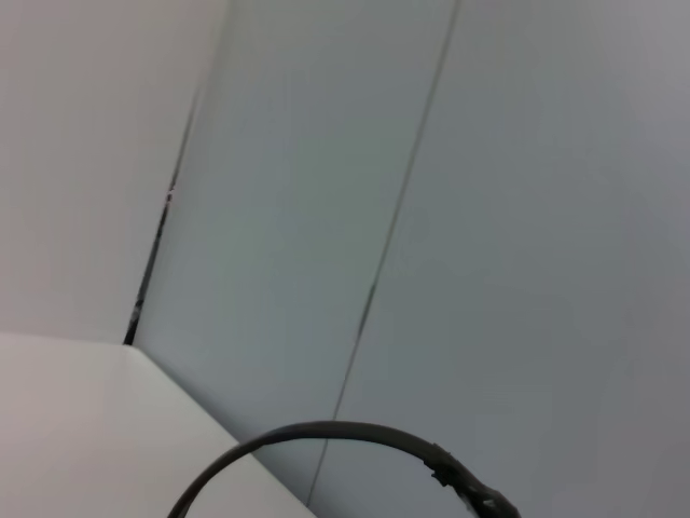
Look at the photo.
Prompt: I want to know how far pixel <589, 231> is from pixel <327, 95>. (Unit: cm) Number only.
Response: 32.7

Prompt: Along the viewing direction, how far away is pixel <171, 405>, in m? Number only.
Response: 0.702

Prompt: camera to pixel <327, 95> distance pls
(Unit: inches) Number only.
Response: 25.8

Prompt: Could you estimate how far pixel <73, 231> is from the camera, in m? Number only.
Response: 0.779

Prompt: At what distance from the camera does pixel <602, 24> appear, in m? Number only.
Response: 0.441

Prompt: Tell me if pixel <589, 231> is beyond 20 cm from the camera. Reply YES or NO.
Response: YES

